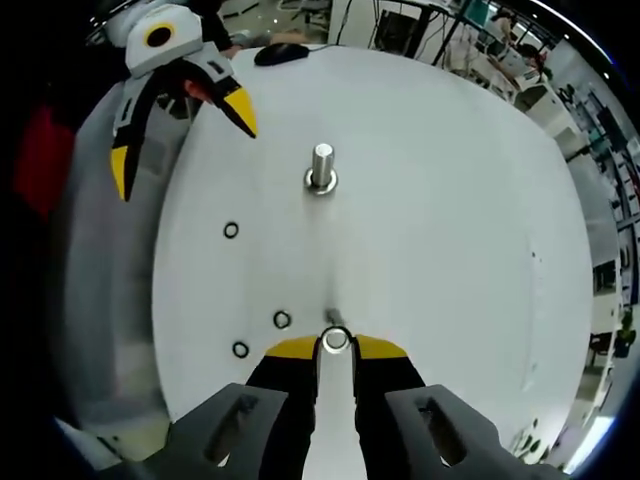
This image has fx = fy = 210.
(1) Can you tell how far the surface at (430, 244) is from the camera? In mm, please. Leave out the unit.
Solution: 230
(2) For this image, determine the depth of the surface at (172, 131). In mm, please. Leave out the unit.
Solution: 223
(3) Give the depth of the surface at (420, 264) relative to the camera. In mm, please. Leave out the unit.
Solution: 223
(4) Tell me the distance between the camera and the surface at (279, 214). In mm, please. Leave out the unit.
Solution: 223
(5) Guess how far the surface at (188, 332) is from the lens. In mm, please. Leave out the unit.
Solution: 186
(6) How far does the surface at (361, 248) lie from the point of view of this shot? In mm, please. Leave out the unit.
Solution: 222
